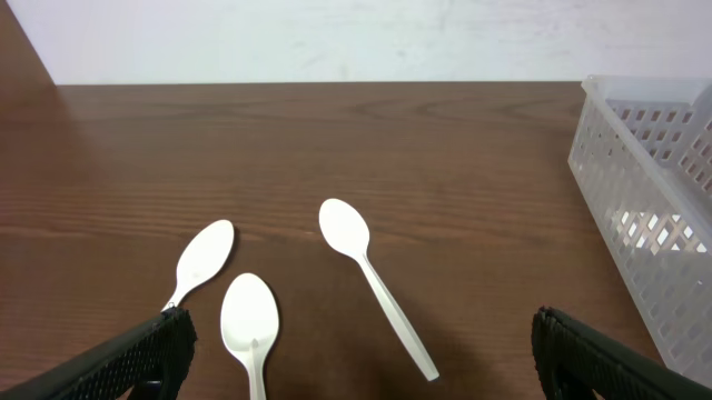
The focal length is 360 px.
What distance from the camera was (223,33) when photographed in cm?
53.4

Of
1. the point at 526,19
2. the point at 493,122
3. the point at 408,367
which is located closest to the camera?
the point at 408,367

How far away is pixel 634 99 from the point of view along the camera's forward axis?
34.1 centimetres

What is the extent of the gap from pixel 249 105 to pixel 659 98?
0.476 meters

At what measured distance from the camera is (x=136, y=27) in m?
0.534

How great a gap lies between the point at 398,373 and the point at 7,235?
36.2cm

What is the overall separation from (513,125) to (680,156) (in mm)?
168

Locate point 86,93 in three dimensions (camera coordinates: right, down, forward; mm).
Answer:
(-427, -169, 559)

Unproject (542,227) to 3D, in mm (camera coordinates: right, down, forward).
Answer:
(162, 23, 317)

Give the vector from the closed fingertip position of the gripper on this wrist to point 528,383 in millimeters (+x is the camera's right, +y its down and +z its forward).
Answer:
(104, 77, 121)

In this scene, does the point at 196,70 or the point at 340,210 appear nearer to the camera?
the point at 340,210

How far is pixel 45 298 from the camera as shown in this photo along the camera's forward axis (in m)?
0.269

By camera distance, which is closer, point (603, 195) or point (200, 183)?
point (603, 195)

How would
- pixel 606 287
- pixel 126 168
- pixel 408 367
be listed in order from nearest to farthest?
pixel 408 367
pixel 606 287
pixel 126 168

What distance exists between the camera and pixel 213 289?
0.272m

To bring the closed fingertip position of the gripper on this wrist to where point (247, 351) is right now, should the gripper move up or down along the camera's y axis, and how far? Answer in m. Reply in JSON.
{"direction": "down", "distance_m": 0.062}

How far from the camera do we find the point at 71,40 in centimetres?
54.9

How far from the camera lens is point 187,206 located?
0.347m

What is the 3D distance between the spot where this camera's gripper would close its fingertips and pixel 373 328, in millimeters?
160

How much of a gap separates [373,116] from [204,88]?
0.928 ft

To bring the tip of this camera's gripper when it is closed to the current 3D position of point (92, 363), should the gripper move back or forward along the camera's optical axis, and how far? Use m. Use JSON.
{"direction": "back", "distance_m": 0.031}

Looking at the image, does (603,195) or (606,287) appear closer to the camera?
(606,287)

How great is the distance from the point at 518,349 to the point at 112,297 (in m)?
0.292

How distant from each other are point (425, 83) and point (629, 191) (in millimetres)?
357

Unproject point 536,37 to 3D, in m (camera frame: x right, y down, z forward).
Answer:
(0.257, -0.238, 0.518)

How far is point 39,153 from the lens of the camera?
42.6 centimetres

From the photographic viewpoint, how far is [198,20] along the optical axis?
1.720 ft
